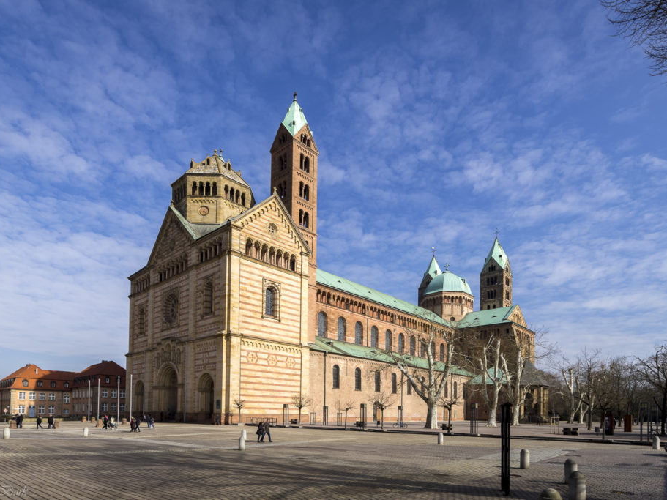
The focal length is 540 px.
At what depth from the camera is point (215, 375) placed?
156 feet

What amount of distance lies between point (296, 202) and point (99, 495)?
51647 millimetres

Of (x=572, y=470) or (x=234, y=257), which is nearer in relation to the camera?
(x=572, y=470)

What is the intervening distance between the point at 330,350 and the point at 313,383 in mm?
4652

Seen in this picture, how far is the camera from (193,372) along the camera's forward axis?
5048 centimetres

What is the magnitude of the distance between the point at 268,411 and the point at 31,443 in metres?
24.8

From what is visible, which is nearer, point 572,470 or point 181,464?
point 572,470

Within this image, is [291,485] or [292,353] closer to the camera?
[291,485]

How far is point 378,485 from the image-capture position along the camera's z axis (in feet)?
49.3

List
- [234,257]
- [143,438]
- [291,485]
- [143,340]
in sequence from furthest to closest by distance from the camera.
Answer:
[143,340] > [234,257] > [143,438] > [291,485]

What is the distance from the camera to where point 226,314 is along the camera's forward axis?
47.3 m

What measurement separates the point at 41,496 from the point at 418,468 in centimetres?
1185

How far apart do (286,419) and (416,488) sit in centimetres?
3753

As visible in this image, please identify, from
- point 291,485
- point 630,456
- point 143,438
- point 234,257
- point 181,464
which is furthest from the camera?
point 234,257

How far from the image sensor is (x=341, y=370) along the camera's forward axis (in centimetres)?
6165

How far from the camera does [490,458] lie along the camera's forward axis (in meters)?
22.8

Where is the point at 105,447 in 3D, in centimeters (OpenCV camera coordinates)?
(-1087, 941, 2592)

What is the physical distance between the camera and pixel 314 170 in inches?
2630

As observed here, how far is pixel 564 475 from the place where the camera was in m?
16.4

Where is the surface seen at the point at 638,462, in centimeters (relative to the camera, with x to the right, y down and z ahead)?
(1296, 904, 2273)

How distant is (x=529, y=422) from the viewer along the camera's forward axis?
76.4 meters

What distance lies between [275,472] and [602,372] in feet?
225

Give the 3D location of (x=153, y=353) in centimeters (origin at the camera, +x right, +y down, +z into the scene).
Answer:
(-1902, 1090, 5742)
